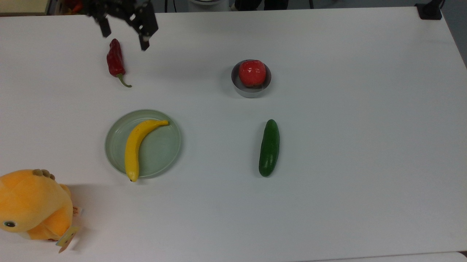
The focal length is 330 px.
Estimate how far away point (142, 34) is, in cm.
62.4
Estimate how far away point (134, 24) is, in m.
0.611
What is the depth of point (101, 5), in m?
0.599
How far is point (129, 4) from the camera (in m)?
0.585
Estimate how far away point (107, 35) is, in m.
0.681
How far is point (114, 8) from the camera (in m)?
0.604
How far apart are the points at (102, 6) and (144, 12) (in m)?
0.086
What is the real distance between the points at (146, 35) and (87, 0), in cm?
12.5
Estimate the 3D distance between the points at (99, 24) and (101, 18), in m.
0.020
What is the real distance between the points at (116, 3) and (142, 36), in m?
0.073
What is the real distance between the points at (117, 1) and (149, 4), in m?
0.058
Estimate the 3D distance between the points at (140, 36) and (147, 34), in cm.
2.6
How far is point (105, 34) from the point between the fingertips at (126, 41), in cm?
4.4
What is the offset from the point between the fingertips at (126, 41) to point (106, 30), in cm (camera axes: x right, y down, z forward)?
-3.9, -2.3, -0.5
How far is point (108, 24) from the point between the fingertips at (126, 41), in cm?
5.0
